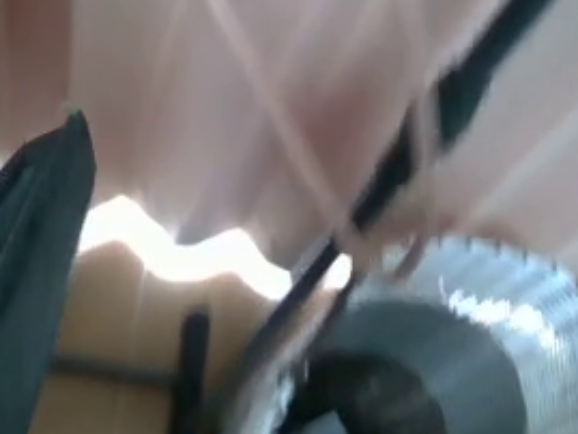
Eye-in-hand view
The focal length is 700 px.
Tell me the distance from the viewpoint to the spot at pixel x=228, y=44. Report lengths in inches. Depth: 27.0 in.
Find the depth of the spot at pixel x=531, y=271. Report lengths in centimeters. Around 81.1 cm.
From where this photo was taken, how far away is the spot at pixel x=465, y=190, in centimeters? It's 89.0 cm away.
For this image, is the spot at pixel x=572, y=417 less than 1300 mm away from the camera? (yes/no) Yes
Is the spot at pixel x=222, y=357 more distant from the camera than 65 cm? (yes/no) Yes
